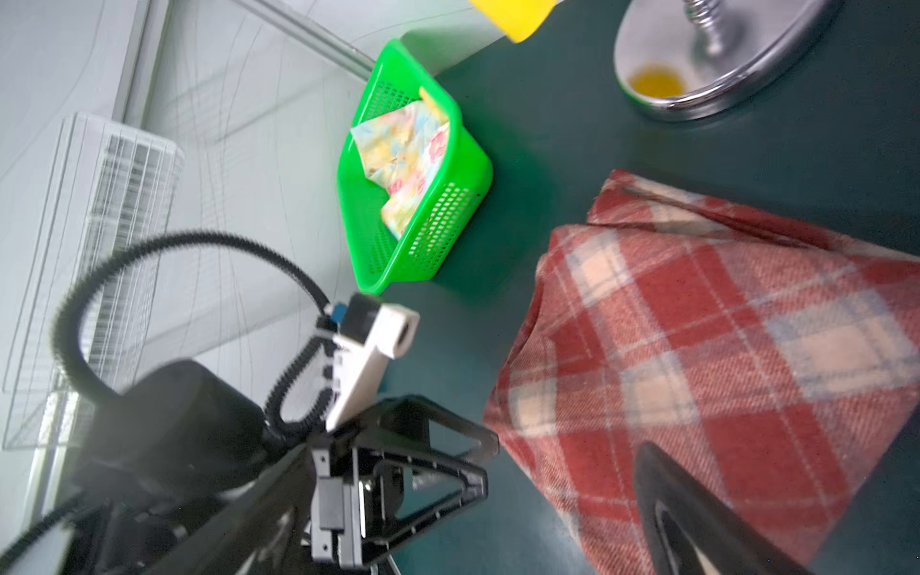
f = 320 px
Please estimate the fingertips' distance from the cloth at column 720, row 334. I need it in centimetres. 20.1 cm.
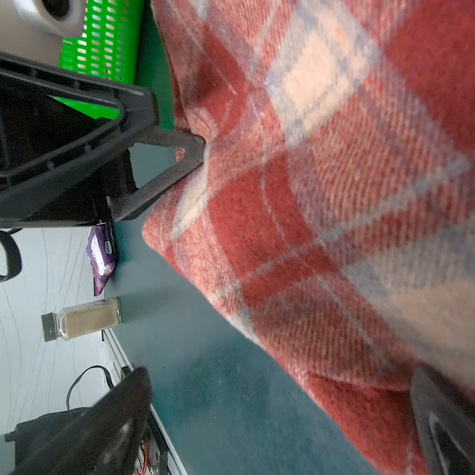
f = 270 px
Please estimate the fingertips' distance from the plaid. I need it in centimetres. 7.0 cm.
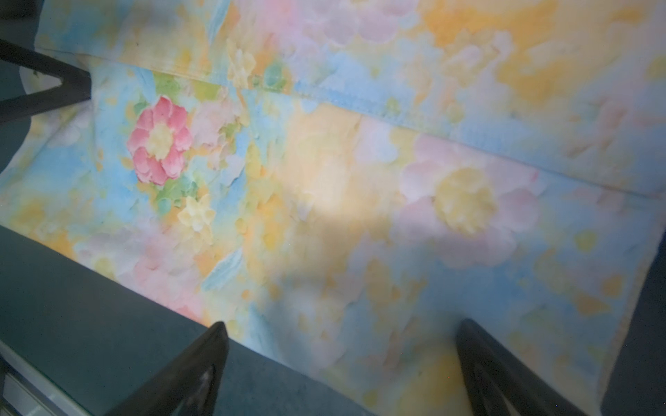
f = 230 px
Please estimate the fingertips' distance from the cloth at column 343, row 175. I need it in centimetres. 6.5 cm.
